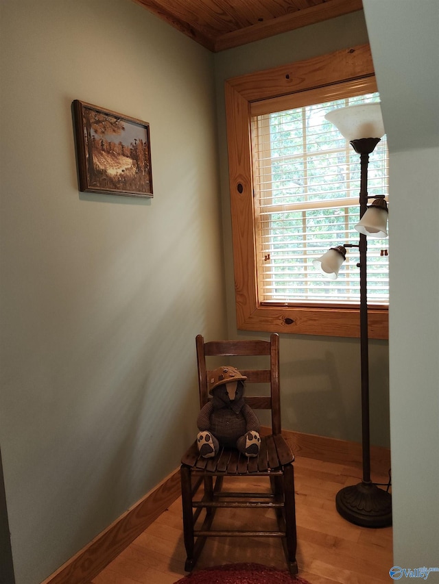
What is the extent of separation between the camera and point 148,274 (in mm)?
2061

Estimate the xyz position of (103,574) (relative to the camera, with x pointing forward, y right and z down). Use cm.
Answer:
(175, -47, 114)

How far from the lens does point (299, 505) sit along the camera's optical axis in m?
2.14

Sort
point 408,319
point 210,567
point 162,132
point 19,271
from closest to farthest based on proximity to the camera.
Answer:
point 408,319, point 19,271, point 210,567, point 162,132

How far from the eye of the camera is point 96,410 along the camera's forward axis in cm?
178

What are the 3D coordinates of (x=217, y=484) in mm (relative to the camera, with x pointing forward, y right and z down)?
(2184, -12, 972)

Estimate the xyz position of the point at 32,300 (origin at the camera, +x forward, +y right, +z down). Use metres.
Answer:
(1.51, -0.65, 0.03)

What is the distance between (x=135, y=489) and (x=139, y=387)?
47 centimetres

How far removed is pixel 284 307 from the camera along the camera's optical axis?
101 inches

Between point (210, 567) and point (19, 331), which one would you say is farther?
point (210, 567)

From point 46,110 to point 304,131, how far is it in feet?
4.55

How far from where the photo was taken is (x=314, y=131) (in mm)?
2357

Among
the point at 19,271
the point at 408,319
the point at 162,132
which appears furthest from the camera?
the point at 162,132

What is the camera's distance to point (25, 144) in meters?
1.48

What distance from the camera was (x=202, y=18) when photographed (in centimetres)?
225

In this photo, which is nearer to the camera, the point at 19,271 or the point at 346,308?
the point at 19,271

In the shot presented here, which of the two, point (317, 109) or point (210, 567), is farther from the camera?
point (317, 109)

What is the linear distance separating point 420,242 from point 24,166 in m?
1.29

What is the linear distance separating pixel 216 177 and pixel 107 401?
1.48 metres

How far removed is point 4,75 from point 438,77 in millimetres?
1296

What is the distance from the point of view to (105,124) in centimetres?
178

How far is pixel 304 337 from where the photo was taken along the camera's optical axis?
99.0 inches

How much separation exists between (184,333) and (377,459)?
125cm
